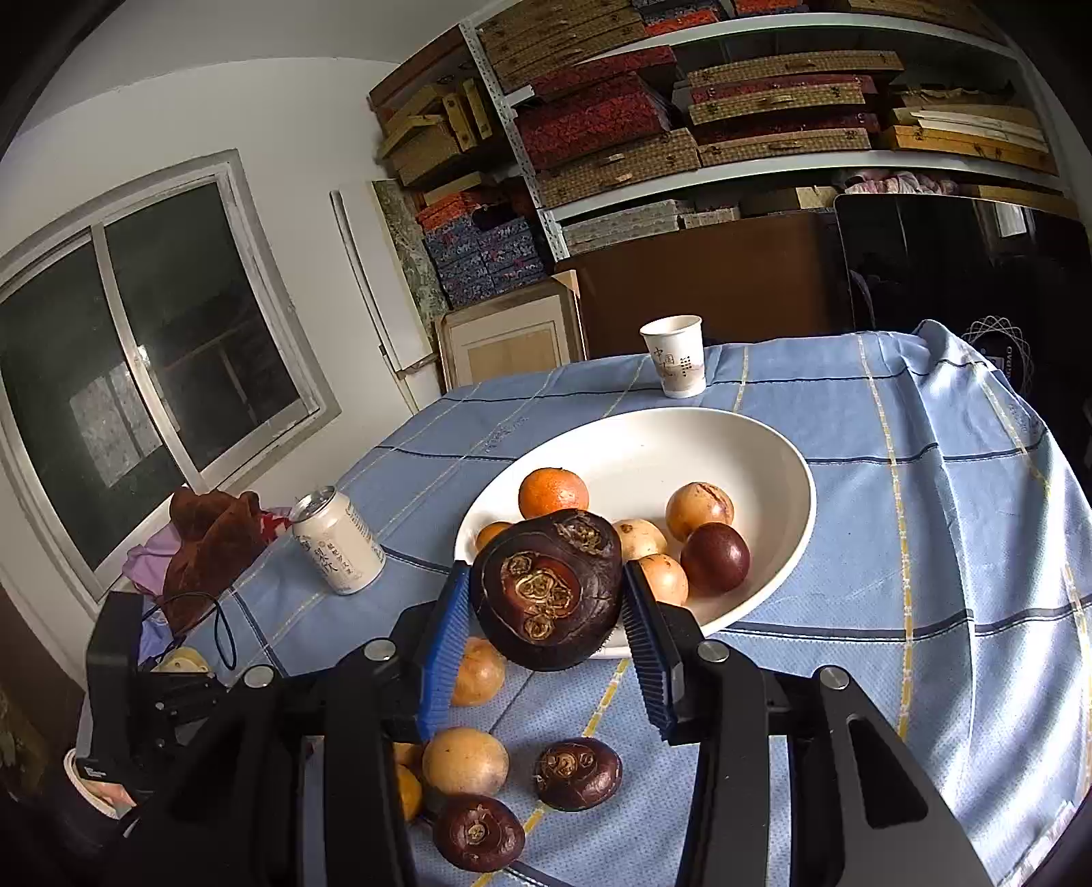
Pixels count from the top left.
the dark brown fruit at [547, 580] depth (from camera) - 107 millimeters
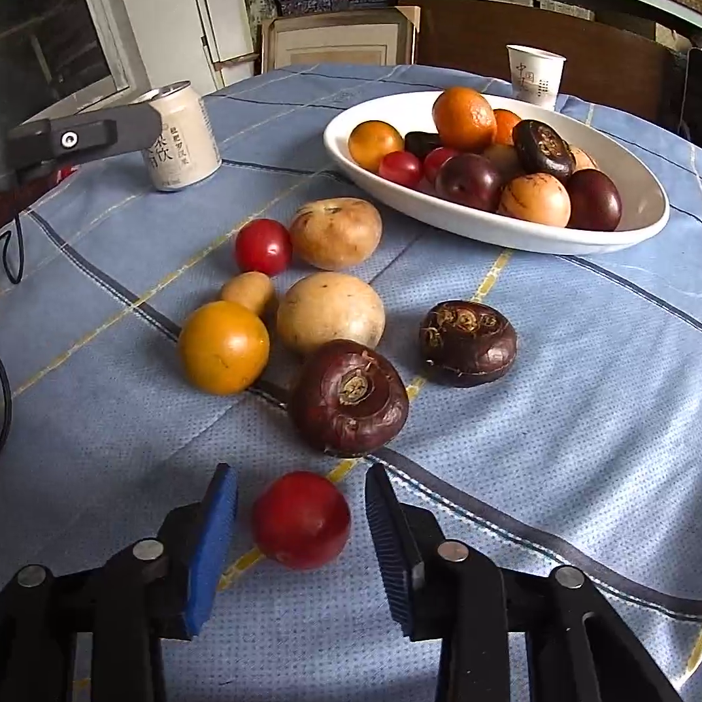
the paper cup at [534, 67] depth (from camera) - 298 millimeters
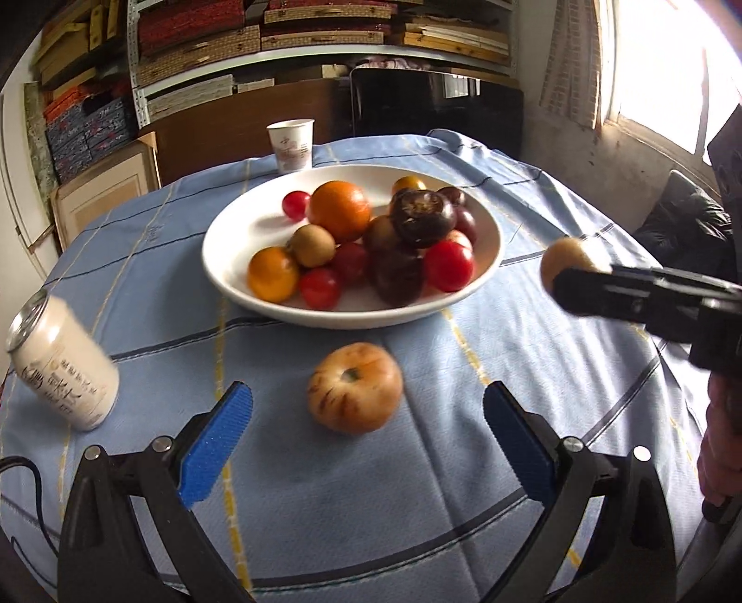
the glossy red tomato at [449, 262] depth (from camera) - 152 millimeters
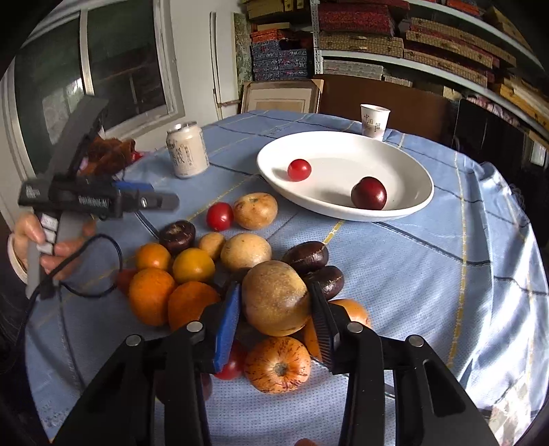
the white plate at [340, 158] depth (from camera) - 341 millimeters
